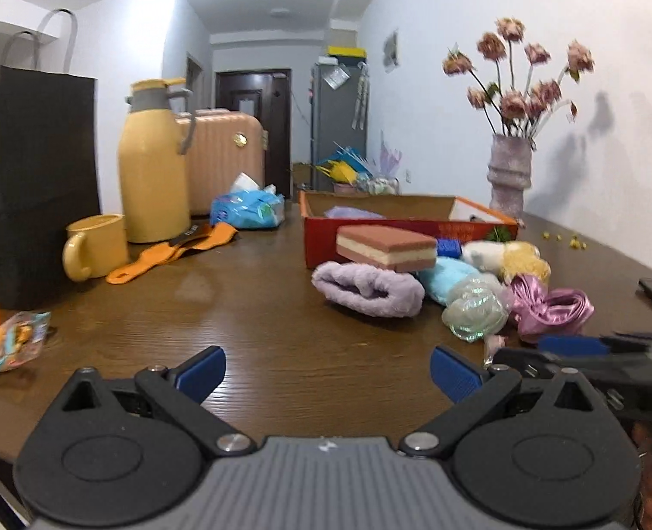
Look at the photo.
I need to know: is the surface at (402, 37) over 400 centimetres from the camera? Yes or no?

no

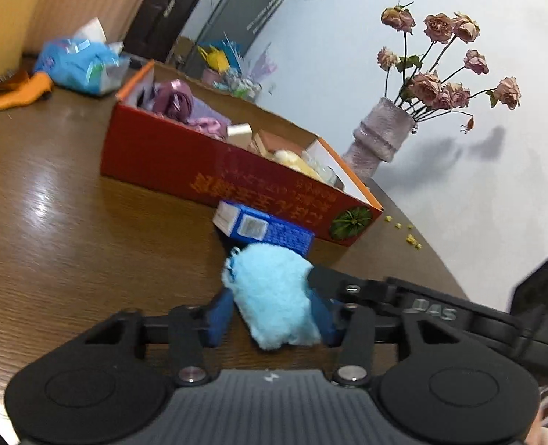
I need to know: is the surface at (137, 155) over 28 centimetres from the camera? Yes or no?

no

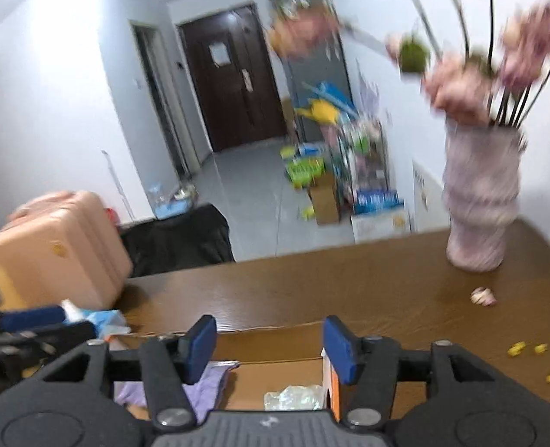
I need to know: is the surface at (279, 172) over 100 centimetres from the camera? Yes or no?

yes

